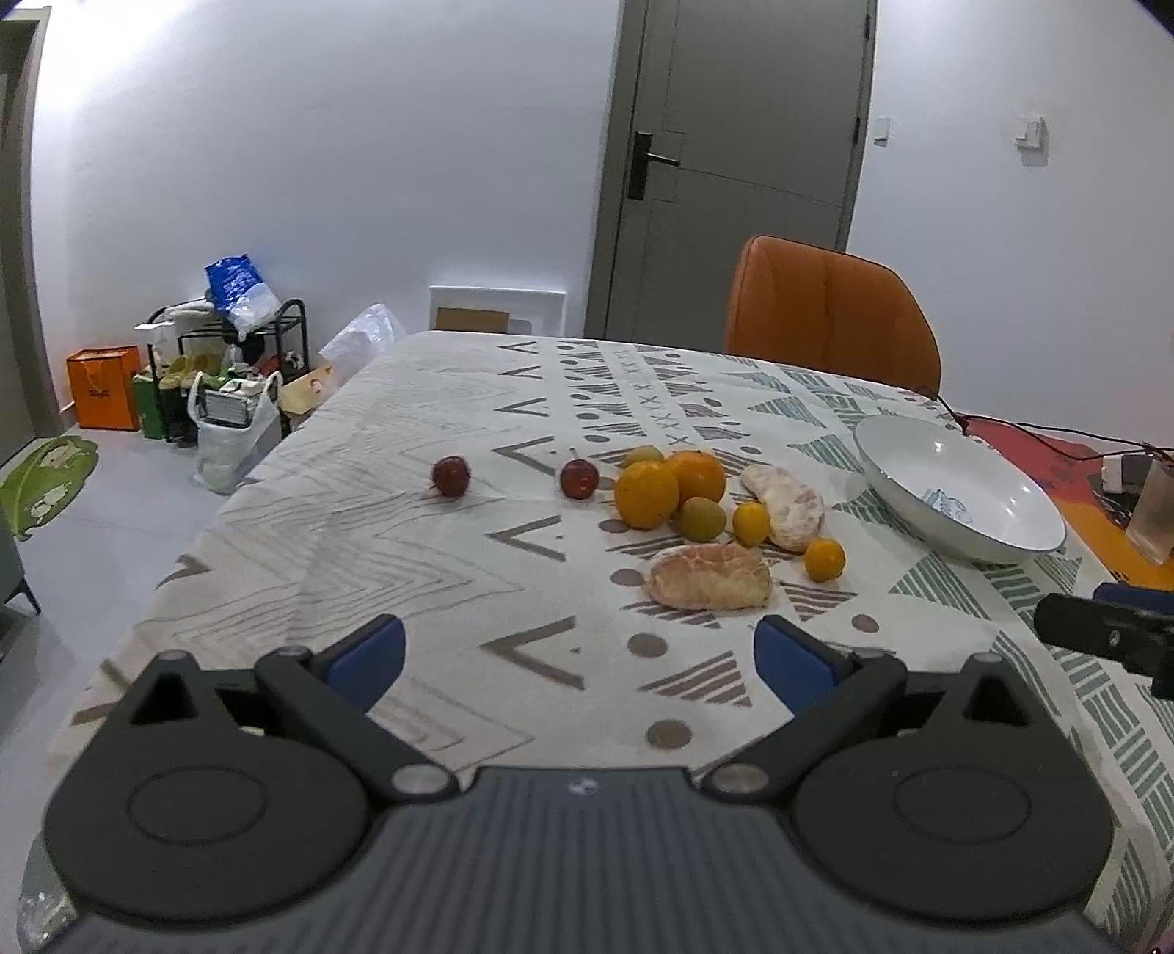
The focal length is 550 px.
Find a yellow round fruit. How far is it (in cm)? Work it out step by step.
Location: (646, 488)
Edge pixels: (646, 461), (646, 529)
Apparent span = 529 - 461 = 68 px
Physical span ≈ 3.9 cm
Distance from the camera = focal length * physical span / apparent span = 550 * 3.9 / 68 = 31.5 cm
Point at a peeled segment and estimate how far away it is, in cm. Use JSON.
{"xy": [797, 508], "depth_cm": 33.0}
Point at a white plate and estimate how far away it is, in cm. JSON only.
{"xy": [947, 485], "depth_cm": 41.0}
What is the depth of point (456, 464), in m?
0.32
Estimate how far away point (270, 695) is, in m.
0.08
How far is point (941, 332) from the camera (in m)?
1.20
